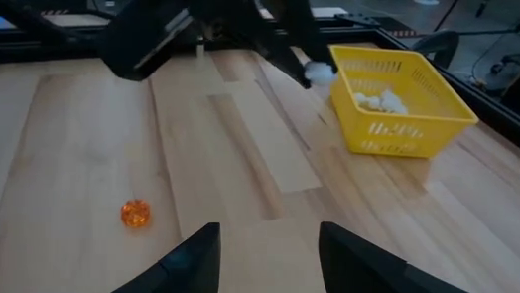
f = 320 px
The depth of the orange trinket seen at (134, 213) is 9.9 in.
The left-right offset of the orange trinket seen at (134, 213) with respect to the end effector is 3.6 in left.
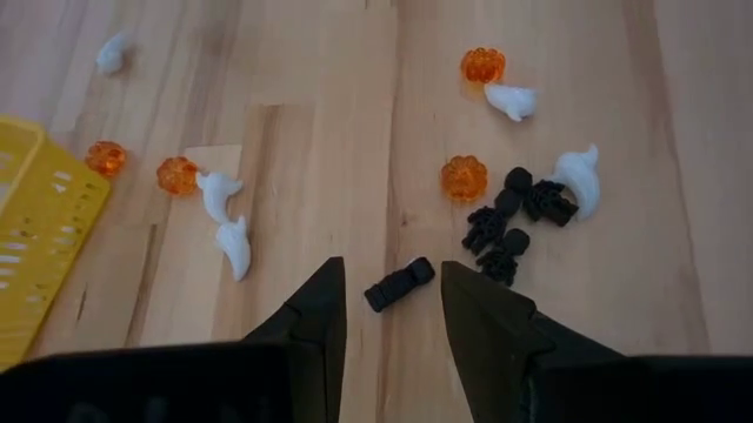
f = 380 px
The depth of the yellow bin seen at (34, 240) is 8.1 in.
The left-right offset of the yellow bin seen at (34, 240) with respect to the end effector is 7.8 in left.
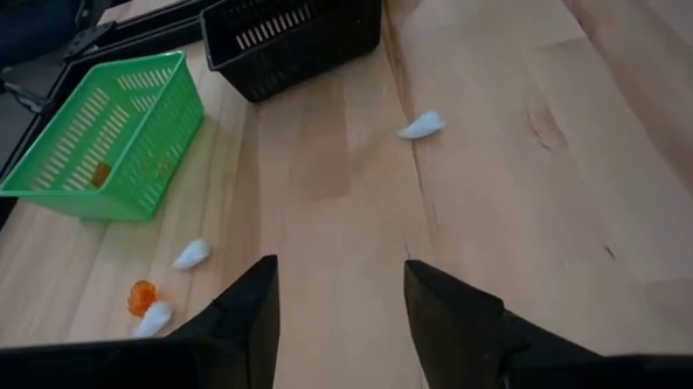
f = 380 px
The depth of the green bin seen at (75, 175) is 13.2 in.
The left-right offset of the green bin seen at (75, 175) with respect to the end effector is 9.3 in left.
